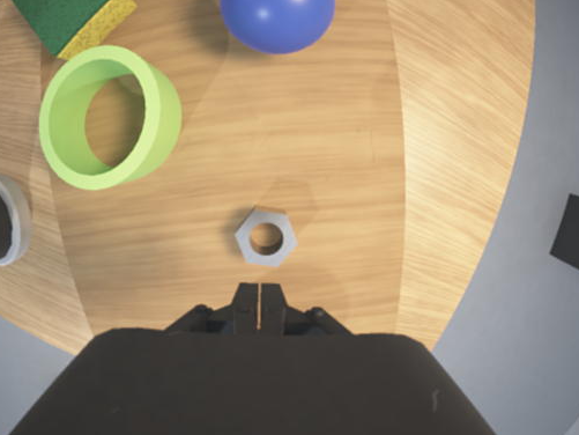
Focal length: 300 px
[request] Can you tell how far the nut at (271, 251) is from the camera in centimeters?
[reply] ~21.6 centimetres
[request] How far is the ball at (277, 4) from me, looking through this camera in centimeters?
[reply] ~12.9 centimetres
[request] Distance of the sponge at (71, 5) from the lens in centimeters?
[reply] ~13.4 centimetres
